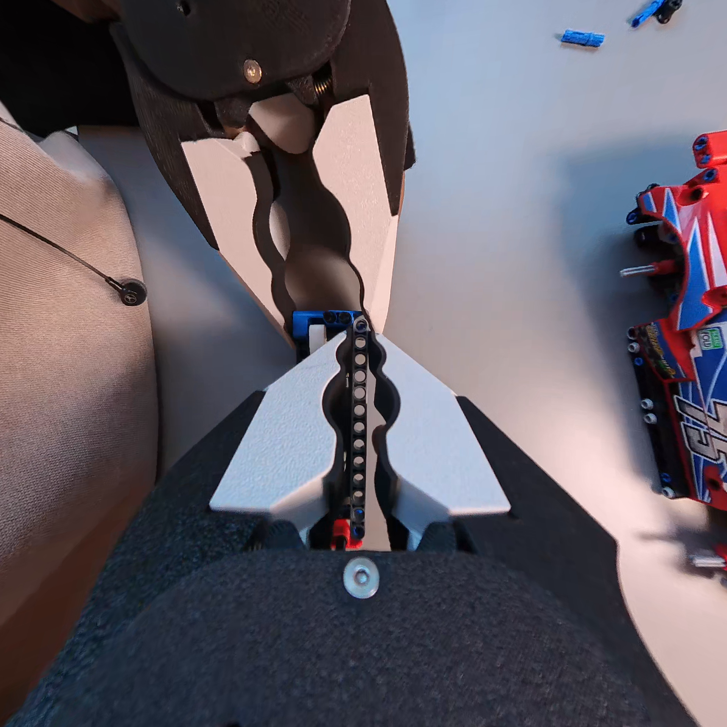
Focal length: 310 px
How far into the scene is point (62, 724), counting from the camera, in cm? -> 3.8 centimetres
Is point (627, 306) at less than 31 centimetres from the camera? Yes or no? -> Yes
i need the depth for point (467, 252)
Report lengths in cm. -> 18.6 centimetres
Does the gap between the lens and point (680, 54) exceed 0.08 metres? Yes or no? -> Yes
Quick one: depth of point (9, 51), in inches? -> 7.2 inches
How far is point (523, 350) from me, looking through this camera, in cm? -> 17.9 centimetres
